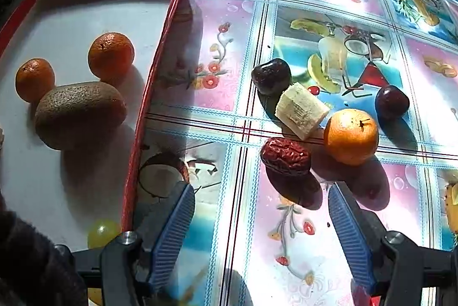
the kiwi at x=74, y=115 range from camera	11.9 centimetres
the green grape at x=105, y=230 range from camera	11.1 centimetres
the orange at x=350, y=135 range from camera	14.8 centimetres
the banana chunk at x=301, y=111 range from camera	15.7 centimetres
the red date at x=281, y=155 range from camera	14.7 centimetres
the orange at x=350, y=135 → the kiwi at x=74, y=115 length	15.9 centimetres
